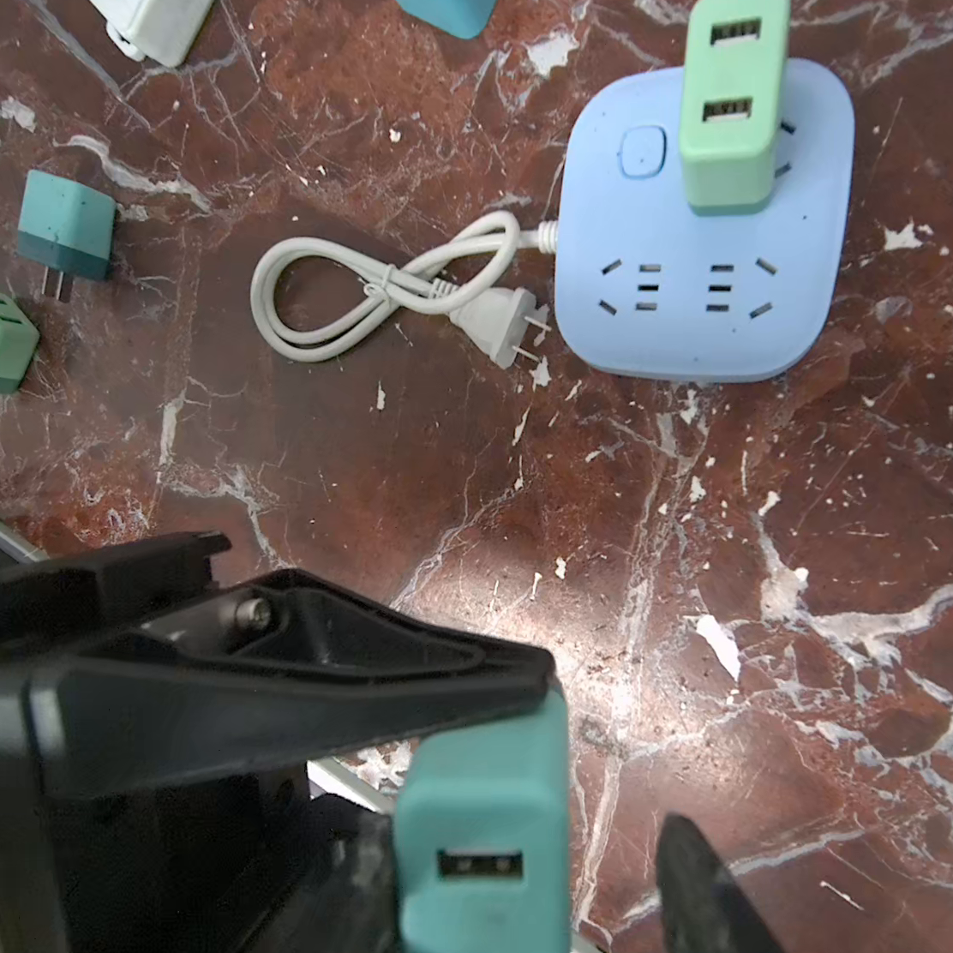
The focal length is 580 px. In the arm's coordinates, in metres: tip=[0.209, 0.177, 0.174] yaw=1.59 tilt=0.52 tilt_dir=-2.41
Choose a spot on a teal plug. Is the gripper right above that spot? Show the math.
Teal plug: at (68, 215)
Going straight down, the gripper lands at: (517, 842)
Error right in the picture ≈ -0.309 m
Error up in the picture ≈ 0.181 m
Picture right, in the arm's axes = (cos(yaw), sin(yaw)) = (cos(1.59), sin(1.59)) = (-0.019, 1.000)
Picture up, in the arm's axes = (-sin(yaw), cos(yaw)) = (-1.000, -0.019)
Move = error right × picture right + error up × picture up = -0.309 × (-0.019, 1.000) + 0.181 × (-1.000, -0.019) = (-0.175, -0.312) m
New position = tip + move = (0.209, 0.177) + (-0.175, -0.312) = (0.034, -0.135) m
Length of the move = √((-0.175)² + (-0.312)²) = 0.358 m
Lined up (within 0.02 m)? 0.358 ≥ 0.02, so no
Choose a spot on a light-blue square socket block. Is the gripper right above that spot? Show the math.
Light-blue square socket block: at (692, 297)
Going straight down, the gripper lands at: (517, 842)
Error right in the picture ≈ 0.016 m
Error up in the picture ≈ 0.113 m
Picture right, in the arm's axes = (cos(yaw), sin(yaw)) = (cos(1.59), sin(1.59)) = (-0.019, 1.000)
Picture up, in the arm's axes = (-sin(yaw), cos(yaw)) = (-1.000, -0.019)
Move = error right × picture right + error up × picture up = 0.016 × (-0.019, 1.000) + 0.113 × (-1.000, -0.019) = (-0.113, 0.014) m
New position = tip + move = (0.209, 0.177) + (-0.113, 0.014) = (0.096, 0.191) m
Length of the move = √((-0.113)² + 0.014²) = 0.114 m
Lined up (within 0.02 m)? 0.114 ≥ 0.02, so no
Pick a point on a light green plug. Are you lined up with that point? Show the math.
Light green plug: at (720, 172)
Going straight down, the gripper lands at: (517, 842)
Error right in the picture ≈ 0.027 m
Error up in the picture ≈ 0.136 m
Picture right, in the arm's axes = (cos(yaw), sin(yaw)) = (cos(1.59), sin(1.59)) = (-0.019, 1.000)
Picture up, in the arm's axes = (-sin(yaw), cos(yaw)) = (-1.000, -0.019)
Move = error right × picture right + error up × picture up = 0.027 × (-0.019, 1.000) + 0.136 × (-1.000, -0.019) = (-0.137, 0.024) m
New position = tip + move = (0.209, 0.177) + (-0.137, 0.024) = (0.072, 0.201) m
Length of the move = √((-0.137)² + 0.024²) = 0.139 m
Lined up (within 0.02 m)? 0.139 ≥ 0.02, so no
